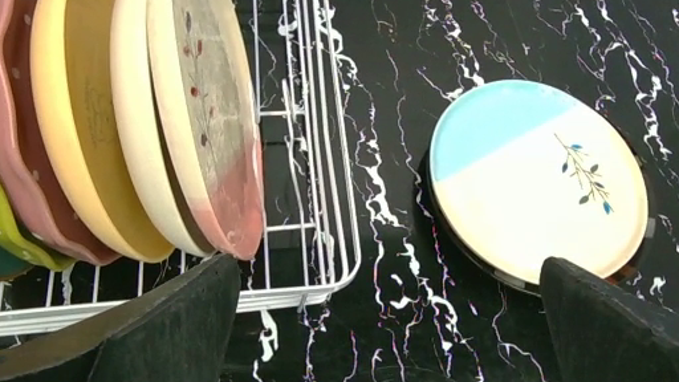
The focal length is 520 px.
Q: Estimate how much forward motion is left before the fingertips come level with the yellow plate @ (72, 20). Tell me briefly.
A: Approx. 0.152 m.
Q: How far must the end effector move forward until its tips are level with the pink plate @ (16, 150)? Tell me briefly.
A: Around 0.096 m to go.
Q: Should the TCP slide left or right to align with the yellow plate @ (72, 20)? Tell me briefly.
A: left
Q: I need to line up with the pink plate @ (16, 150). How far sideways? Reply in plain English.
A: 0.183 m to the left to line up with the pink plate @ (16, 150).
